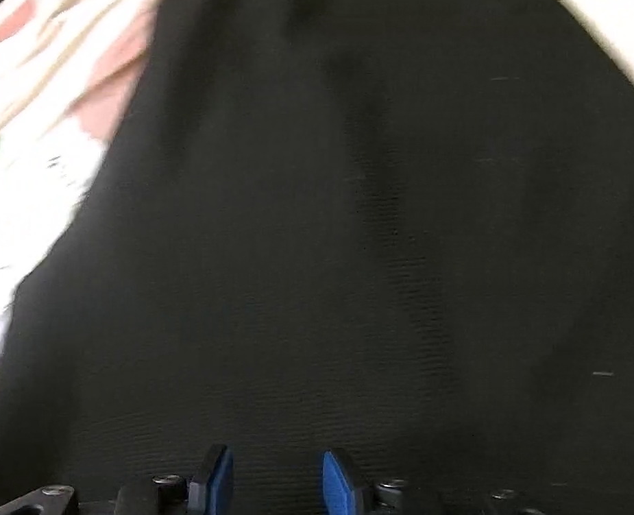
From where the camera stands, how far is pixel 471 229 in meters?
0.204

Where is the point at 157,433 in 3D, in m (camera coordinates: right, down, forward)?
(-0.071, 0.077, 0.208)

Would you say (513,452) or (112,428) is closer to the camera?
(513,452)

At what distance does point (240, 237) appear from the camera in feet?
0.816

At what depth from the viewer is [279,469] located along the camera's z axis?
0.183m

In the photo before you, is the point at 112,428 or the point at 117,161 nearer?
the point at 112,428

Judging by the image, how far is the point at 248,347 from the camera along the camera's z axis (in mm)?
218

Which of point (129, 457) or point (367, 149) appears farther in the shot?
point (367, 149)

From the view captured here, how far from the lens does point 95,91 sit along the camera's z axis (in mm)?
408

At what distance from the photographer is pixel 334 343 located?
0.206m

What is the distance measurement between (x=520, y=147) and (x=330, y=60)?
0.424 ft

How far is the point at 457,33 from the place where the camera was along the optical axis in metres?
0.254

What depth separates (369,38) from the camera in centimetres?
28.0

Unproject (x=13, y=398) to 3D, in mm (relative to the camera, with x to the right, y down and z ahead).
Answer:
(-168, 73, 237)

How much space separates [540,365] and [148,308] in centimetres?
18.5

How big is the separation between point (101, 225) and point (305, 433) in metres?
0.184

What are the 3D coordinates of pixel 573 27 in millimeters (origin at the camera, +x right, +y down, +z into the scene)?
(138, -130, 231)

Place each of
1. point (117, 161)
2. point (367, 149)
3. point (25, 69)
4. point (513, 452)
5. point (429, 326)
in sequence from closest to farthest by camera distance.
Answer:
1. point (513, 452)
2. point (429, 326)
3. point (367, 149)
4. point (117, 161)
5. point (25, 69)

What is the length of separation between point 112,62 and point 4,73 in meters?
0.235

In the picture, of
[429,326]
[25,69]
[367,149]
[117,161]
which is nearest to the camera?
[429,326]

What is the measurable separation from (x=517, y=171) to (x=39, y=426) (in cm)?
26.4

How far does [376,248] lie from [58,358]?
0.581 ft

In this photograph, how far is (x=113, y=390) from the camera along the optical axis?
0.749ft
